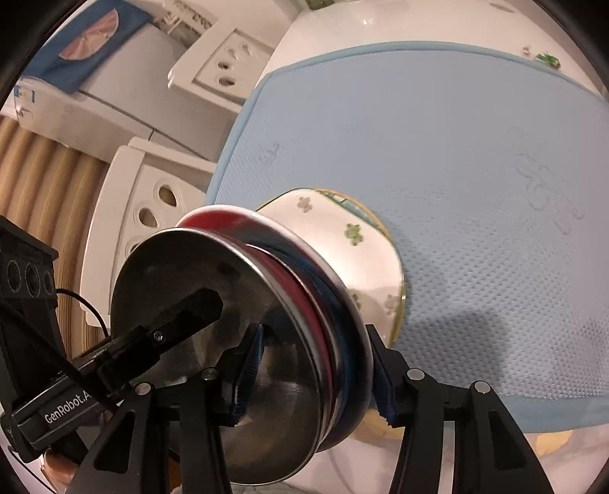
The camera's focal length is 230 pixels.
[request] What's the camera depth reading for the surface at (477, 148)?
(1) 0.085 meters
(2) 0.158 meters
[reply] (2)
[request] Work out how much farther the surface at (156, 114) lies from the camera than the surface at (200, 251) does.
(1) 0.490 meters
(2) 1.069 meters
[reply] (1)
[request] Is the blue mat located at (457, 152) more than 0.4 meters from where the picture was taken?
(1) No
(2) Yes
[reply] (1)
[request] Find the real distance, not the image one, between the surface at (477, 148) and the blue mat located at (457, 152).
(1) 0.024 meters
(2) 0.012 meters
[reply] (1)
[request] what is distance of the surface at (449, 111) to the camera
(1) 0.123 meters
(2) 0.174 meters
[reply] (2)
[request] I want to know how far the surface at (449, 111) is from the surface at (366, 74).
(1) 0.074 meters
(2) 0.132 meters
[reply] (2)
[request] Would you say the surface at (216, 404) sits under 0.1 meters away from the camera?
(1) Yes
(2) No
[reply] (1)
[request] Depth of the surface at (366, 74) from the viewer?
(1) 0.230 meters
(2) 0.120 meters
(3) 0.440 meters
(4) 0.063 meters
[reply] (1)
